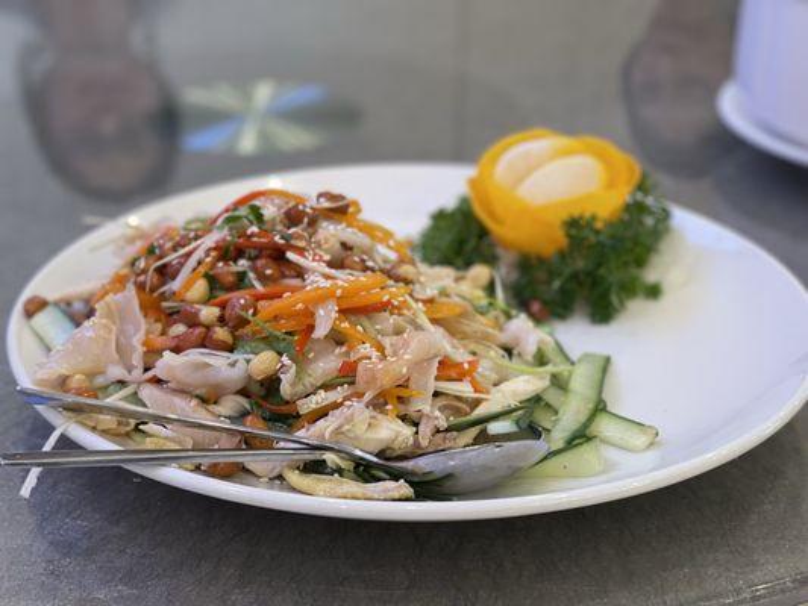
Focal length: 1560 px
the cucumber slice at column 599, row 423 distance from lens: 53.1 cm
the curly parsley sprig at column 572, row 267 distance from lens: 63.2 cm
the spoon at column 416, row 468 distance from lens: 49.1 cm
